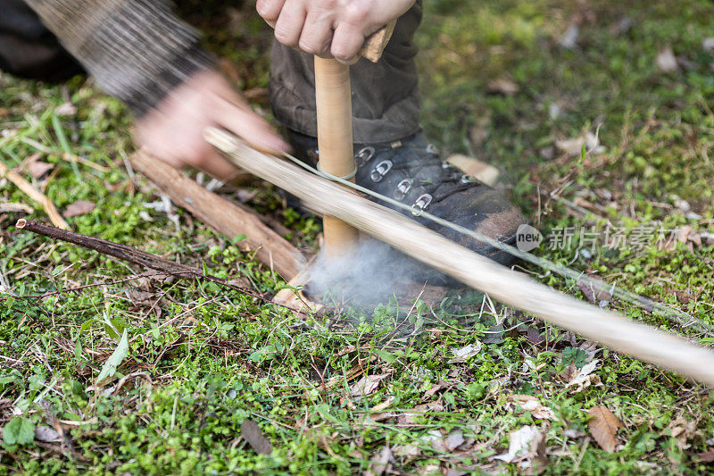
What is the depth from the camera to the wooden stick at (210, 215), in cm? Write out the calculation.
Edge pixels: (133, 153), (301, 269)
Actual span across the view ≈ 20.5 cm
Span in the image = √((301 - 133)² + (269 - 153)²) = 204 px
Focal length ≈ 1580 px
Distance = focal length · actual span / span in the image = 1580 · 20.5 / 204 = 158.8 cm
